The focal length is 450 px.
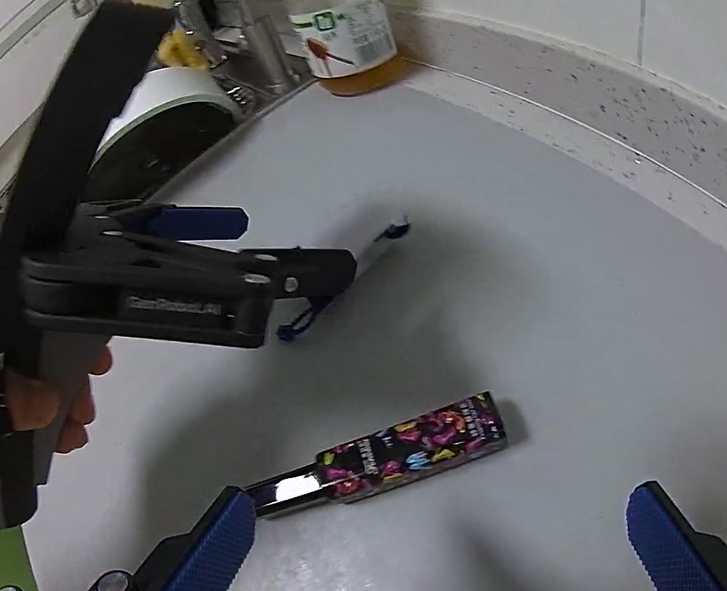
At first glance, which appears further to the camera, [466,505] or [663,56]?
[663,56]

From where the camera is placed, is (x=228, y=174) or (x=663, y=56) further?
(x=228, y=174)

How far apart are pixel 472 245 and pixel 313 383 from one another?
0.12 metres

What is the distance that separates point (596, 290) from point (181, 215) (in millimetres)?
221

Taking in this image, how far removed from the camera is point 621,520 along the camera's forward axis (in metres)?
0.15

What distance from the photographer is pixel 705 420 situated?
6.09 inches

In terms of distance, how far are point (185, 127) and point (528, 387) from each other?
46.6cm

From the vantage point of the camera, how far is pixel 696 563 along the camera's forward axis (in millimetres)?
55

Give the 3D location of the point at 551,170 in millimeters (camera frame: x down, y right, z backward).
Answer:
(-87, 120, -272)

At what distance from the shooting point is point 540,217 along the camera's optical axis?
251mm

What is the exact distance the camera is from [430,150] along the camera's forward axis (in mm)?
318

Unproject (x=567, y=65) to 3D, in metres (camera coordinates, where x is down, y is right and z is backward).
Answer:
(-0.169, 0.134, -0.263)

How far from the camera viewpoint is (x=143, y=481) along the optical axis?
23.6cm

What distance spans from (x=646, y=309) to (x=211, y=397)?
0.25 m

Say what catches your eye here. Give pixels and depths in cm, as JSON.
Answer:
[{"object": "patterned tube", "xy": [394, 457], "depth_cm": 17.5}]

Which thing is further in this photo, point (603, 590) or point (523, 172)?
point (523, 172)

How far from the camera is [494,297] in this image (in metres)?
0.23

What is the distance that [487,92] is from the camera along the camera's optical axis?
345 millimetres
